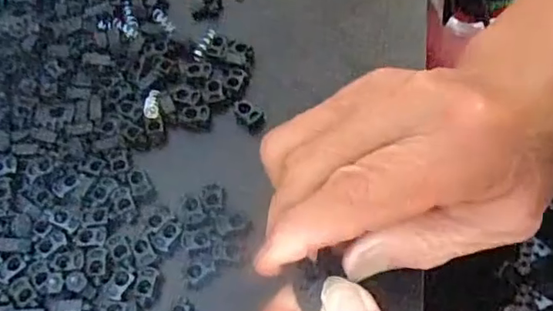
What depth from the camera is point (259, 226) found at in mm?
251

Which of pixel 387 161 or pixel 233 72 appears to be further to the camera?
pixel 233 72

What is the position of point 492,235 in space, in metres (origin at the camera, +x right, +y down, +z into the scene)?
(0.072, 0.027, 0.189)

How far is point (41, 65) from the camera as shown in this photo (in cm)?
29.5

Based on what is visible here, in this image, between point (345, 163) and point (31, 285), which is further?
point (31, 285)

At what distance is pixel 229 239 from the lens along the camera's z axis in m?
0.250

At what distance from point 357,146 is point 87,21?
0.621ft

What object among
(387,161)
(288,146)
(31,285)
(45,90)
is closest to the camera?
(387,161)

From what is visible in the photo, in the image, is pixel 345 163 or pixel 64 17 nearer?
pixel 345 163

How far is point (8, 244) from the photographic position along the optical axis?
25.7 centimetres

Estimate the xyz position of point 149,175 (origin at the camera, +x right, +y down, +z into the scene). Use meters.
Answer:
(-0.061, 0.010, 0.271)

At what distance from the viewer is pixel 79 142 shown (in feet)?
0.916

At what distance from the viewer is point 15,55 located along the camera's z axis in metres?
0.295

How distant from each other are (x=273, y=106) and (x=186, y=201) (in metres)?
0.065

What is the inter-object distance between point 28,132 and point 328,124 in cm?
16.6

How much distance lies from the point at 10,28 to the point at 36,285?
0.460 feet

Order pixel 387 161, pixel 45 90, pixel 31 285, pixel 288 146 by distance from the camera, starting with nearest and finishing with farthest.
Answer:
pixel 387 161 < pixel 288 146 < pixel 31 285 < pixel 45 90

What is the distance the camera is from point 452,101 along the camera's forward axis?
17.4 centimetres

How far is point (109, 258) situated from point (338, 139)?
0.408 ft

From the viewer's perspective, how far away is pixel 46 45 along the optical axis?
29.9 centimetres

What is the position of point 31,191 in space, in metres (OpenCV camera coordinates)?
(-0.115, 0.017, 0.266)

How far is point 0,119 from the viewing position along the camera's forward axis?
28.2 centimetres
